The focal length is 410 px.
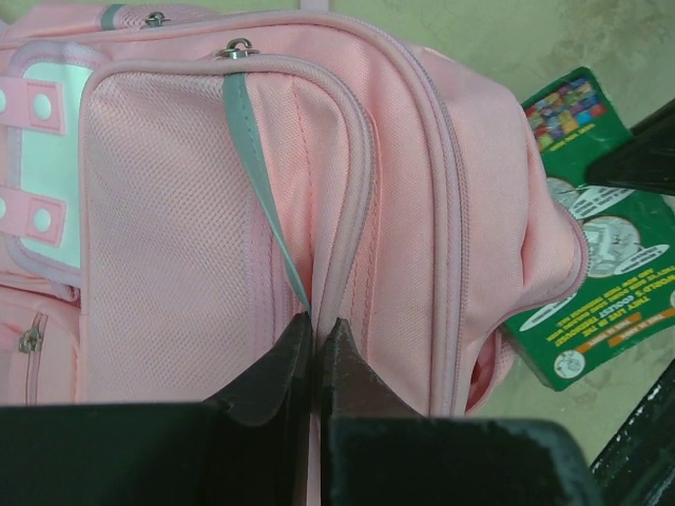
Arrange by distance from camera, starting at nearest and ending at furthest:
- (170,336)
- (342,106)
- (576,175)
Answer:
(342,106) → (170,336) → (576,175)

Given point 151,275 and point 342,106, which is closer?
point 342,106

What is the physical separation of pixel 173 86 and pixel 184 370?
0.104 metres

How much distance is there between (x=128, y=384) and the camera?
0.545 ft

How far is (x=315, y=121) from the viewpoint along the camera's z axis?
0.452ft

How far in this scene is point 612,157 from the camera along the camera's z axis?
9.75 inches

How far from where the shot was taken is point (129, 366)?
16.6 cm

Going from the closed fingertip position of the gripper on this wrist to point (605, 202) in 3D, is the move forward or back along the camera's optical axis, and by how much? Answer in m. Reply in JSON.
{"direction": "forward", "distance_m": 0.116}

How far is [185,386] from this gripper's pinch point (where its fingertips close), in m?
0.061

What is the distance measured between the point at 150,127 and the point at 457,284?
12.3 centimetres

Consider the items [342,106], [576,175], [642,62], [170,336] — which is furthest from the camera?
[642,62]

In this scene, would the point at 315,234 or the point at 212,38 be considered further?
the point at 212,38

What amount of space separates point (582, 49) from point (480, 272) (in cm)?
37.1

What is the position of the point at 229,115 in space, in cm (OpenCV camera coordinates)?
(-3.8, -4.7, 13.6)

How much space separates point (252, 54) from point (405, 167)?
6.4 cm

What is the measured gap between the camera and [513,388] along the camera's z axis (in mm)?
387

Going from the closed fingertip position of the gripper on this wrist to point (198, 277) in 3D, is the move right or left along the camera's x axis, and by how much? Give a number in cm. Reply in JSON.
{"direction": "left", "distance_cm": 4.6}

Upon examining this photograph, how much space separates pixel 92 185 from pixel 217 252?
61 mm

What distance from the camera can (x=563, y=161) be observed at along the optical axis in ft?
0.857

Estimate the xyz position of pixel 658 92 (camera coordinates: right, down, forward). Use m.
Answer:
(0.314, -0.164, 0.407)

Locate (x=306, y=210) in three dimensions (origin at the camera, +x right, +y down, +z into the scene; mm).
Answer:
(-13, -16, 143)

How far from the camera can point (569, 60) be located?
398mm

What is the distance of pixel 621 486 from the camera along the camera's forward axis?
391 mm

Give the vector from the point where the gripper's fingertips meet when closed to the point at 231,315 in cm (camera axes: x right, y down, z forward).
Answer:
(-3.3, -0.3, 0.2)

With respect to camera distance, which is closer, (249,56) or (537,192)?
(249,56)

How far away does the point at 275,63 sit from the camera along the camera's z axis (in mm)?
133

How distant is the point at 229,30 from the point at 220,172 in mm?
62
